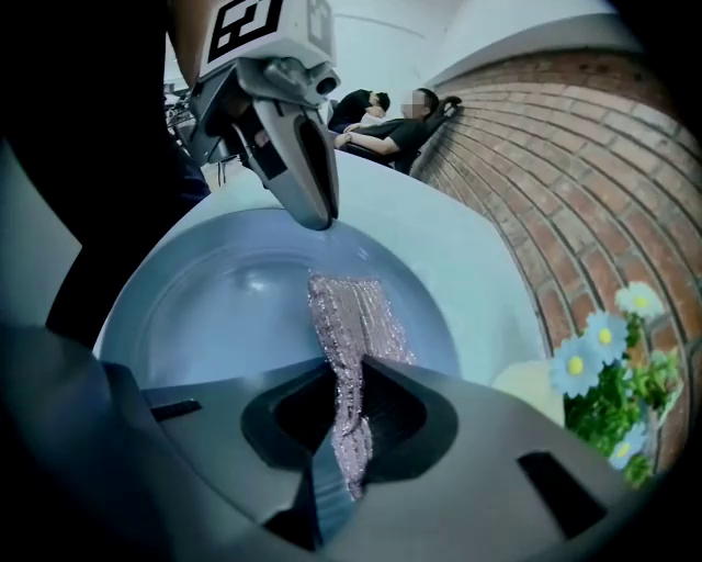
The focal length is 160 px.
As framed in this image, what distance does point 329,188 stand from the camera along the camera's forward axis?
0.444ft

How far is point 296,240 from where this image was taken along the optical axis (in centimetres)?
13.9

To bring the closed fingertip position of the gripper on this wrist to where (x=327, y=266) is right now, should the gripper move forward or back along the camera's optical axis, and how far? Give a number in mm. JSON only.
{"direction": "forward", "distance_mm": 37}

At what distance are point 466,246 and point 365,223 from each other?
194mm

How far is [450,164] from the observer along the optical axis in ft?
2.394

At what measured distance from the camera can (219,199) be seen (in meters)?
0.171

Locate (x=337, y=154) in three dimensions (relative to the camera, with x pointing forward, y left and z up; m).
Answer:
(0.339, 0.037, 0.289)

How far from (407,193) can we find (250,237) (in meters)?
0.294

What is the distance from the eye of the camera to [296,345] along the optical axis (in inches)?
4.28

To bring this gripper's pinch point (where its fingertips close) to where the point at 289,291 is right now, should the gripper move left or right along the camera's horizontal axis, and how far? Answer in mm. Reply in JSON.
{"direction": "left", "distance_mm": 44}

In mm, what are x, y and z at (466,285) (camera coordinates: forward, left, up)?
(199, -154, -12)

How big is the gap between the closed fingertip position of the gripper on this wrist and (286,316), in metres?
0.049

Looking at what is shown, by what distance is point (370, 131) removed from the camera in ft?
2.818

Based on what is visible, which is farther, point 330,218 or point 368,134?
point 368,134

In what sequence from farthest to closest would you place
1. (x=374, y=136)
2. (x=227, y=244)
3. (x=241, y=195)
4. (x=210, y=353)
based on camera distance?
1. (x=374, y=136)
2. (x=241, y=195)
3. (x=227, y=244)
4. (x=210, y=353)

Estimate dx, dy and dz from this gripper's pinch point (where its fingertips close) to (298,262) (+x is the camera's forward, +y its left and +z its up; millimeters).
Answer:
(33, 40, 65)

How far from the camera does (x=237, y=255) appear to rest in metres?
0.125

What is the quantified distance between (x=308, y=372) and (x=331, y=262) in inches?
3.55

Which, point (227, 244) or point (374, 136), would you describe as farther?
point (374, 136)

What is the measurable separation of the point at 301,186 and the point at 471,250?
291 millimetres

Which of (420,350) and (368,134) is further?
(368,134)

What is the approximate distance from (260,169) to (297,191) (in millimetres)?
30

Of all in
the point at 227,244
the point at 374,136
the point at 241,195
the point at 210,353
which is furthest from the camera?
the point at 374,136

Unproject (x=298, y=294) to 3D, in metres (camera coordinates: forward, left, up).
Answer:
(0.128, 0.043, -0.014)

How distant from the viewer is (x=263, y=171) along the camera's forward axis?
9.3cm

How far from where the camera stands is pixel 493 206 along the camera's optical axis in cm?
41.1

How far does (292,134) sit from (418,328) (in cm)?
16.7
